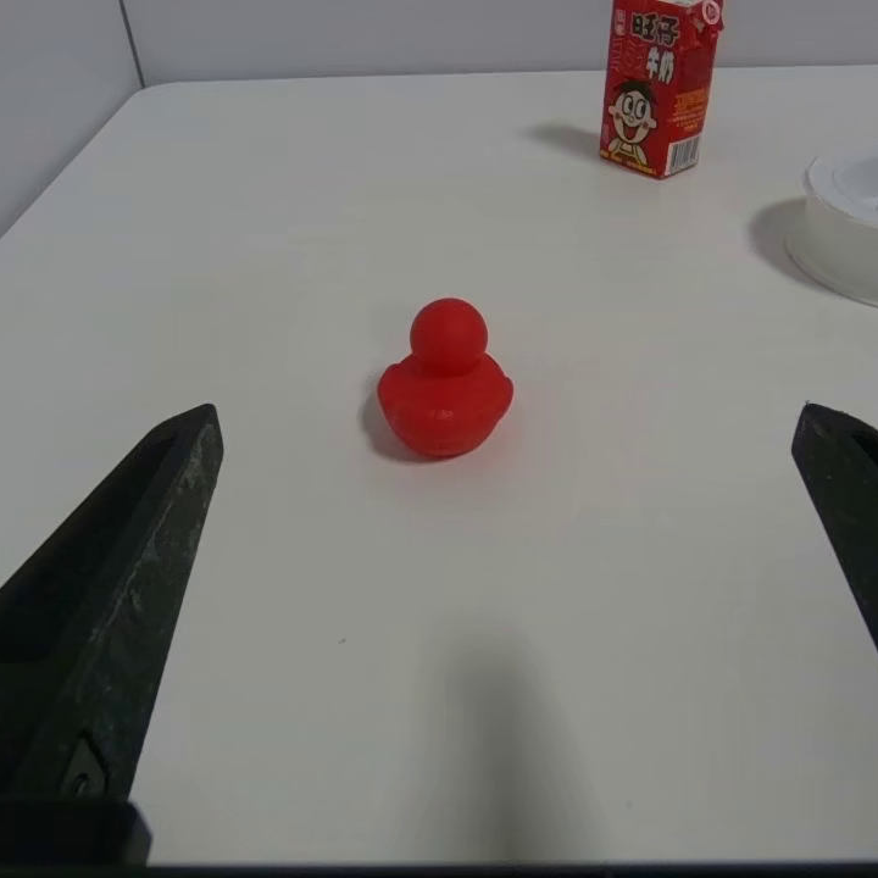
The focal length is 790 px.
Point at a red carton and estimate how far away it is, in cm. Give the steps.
Position in the image: (663, 44)
Edges: (606, 81), (708, 90)
Apparent size = sqrt((708 - 606)**2 + (90 - 81)**2) = 102 px
True size ~ 5.4 cm
Distance = focal length * true size / apparent size = 790 * 5.4 / 102 = 41.8 cm
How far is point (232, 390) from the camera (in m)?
0.305
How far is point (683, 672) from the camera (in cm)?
20.7
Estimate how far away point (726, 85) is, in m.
0.553
